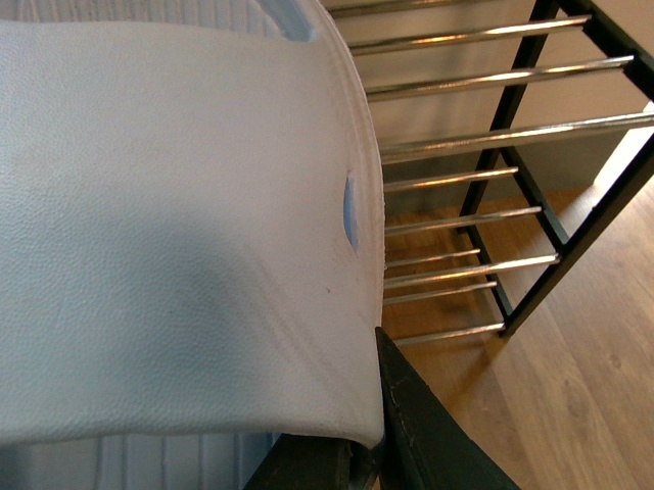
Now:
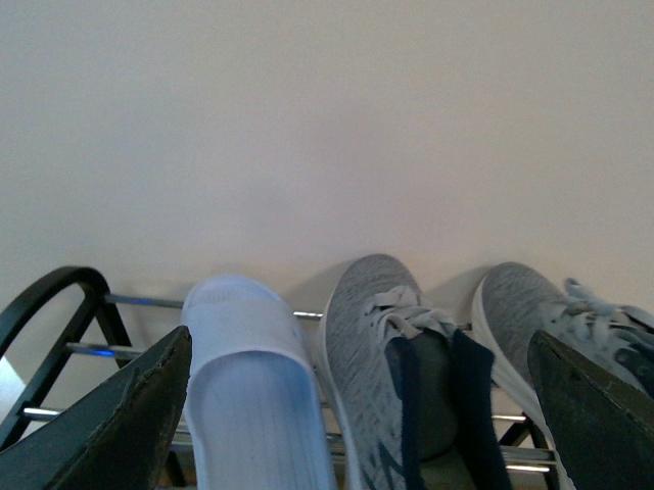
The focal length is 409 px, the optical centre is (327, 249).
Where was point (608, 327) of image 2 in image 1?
out of view
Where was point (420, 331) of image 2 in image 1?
out of view
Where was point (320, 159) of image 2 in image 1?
out of view
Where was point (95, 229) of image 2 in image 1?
out of view
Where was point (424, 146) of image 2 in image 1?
out of view
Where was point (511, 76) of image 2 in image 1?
out of view
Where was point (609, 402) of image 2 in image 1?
on the gripper
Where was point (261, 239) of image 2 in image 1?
out of view
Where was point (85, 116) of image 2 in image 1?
out of view
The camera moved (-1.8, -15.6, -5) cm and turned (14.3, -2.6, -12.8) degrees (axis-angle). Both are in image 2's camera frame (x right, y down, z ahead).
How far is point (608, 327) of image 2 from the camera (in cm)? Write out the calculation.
Same point in image 1: out of view, so can't triangulate
Depth by eye ≈ 26.9 cm
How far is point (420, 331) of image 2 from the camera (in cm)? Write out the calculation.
Same point in image 1: out of view, so can't triangulate
Depth by eye ≈ 26.6 cm
